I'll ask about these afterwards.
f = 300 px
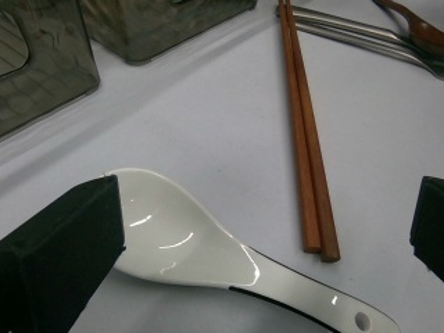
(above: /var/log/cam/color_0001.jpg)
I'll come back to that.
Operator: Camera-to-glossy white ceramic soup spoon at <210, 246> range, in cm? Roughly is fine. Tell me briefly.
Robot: Roughly 12 cm from the viewpoint.
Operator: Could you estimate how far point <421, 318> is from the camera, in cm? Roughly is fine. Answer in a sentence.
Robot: It's about 12 cm away.
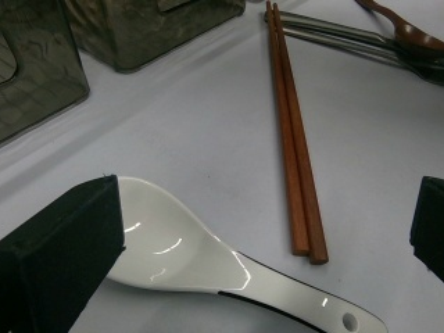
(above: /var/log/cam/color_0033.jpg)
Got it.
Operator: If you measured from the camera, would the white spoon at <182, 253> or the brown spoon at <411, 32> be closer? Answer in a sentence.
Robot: The white spoon is in front.
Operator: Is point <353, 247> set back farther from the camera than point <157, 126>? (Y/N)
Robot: N
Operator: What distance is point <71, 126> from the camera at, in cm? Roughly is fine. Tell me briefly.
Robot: Depth: 18 cm.
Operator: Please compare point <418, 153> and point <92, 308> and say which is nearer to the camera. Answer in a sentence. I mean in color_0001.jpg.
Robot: Pretty sure it's point <92, 308>.
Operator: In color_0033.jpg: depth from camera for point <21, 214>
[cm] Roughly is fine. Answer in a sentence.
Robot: It's roughly 14 cm from the lens.
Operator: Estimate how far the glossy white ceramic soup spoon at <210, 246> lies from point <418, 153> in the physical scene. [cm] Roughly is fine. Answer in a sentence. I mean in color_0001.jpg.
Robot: The distance is about 15 cm.
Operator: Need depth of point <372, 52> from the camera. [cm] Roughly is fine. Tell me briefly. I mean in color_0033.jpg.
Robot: Around 25 cm.
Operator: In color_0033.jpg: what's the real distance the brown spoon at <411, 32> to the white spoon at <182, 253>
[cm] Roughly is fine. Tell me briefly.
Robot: About 27 cm apart.
